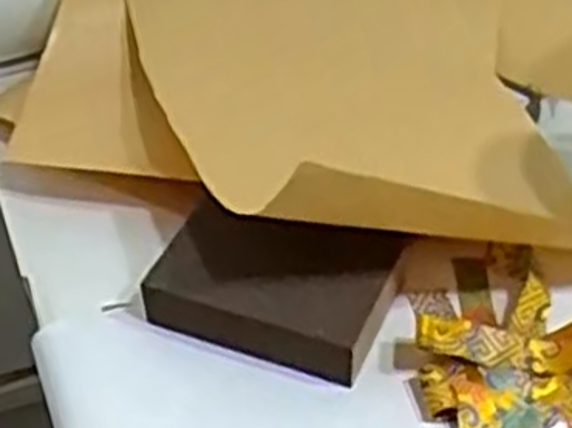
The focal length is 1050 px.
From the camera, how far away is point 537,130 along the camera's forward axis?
54.6 centimetres

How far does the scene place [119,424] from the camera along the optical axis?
425mm

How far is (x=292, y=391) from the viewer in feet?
1.409

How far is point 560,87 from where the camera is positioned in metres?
0.591

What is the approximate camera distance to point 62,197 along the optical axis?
532mm

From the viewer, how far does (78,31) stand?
546 millimetres

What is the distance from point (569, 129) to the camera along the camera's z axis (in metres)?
0.565

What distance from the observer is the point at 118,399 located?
435 millimetres

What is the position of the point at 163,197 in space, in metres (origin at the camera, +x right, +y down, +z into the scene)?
(-0.059, -0.008, 0.508)

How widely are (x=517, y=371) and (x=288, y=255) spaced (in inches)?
4.25

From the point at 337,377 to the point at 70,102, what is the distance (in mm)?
210

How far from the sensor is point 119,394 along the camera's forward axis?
0.436 metres

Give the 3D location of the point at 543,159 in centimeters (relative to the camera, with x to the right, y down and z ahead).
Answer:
(13.4, -2.8, 54.3)

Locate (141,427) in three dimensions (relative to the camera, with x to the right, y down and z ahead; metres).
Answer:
(-0.059, 0.087, 0.425)

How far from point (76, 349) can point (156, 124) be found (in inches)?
4.54
